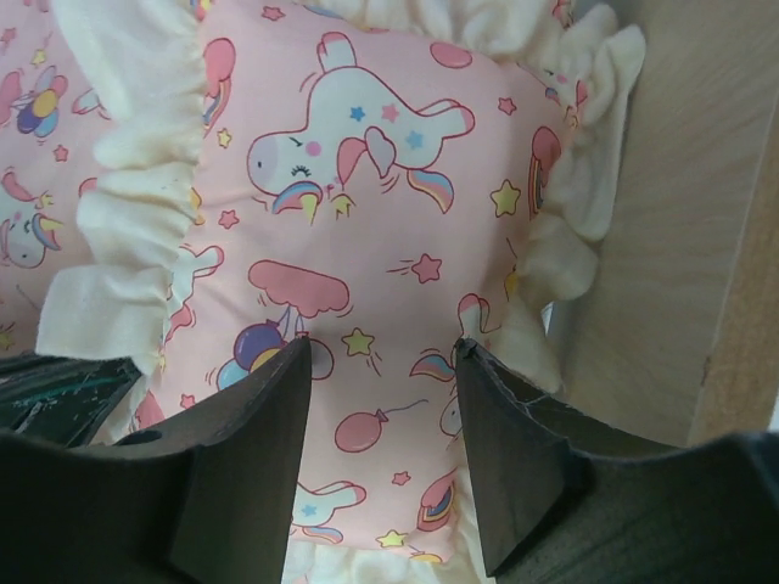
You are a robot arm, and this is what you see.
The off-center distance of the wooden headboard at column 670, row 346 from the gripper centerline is 67 mm to the right.
